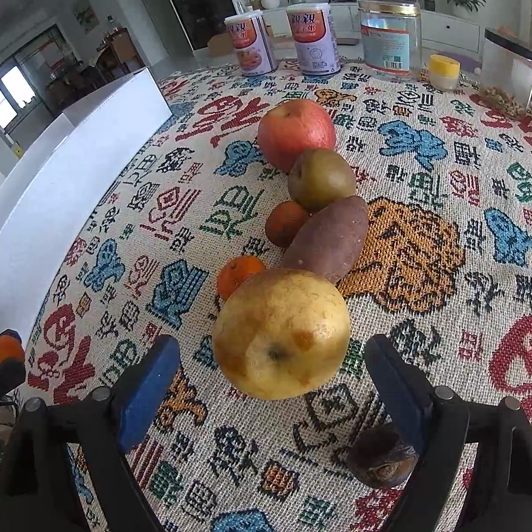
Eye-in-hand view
The dark brown wrinkled fruit @ (381,462), compared to the large yellow fruit @ (282,332), appears on the right side in the image.
Vertical direction in the photo, the dark brown wrinkled fruit @ (381,462) to the large yellow fruit @ (282,332): up.
